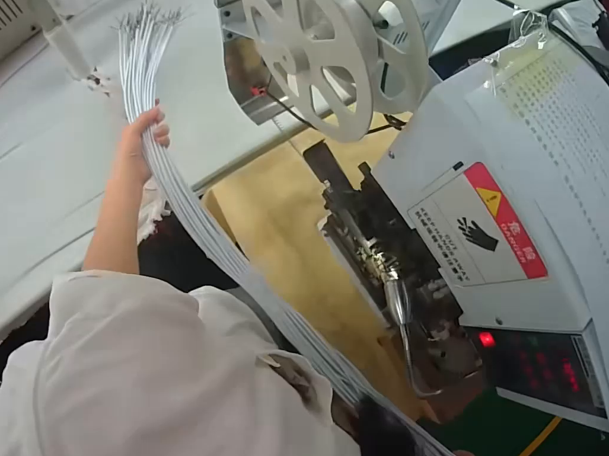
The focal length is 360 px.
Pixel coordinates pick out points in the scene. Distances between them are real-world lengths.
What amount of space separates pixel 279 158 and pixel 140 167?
288mm

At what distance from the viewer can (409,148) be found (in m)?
0.29

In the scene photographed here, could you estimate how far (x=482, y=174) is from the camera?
225mm

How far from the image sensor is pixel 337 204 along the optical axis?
1.831 ft

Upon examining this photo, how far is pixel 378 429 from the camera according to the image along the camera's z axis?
34.8 centimetres

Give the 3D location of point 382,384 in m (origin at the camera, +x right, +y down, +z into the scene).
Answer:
(0.153, 0.294, 0.633)

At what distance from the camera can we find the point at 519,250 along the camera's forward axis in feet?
0.75

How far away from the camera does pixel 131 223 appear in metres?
0.42

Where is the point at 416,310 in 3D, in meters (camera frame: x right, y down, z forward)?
(0.173, 0.125, 0.527)

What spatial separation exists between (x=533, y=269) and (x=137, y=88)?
1.790ft

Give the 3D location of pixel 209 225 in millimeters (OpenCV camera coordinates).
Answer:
(-135, -4, 504)

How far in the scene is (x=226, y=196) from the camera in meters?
0.66

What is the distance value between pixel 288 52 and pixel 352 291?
469 millimetres

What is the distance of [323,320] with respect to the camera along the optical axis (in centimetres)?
63.6

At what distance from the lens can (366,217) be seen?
515 millimetres
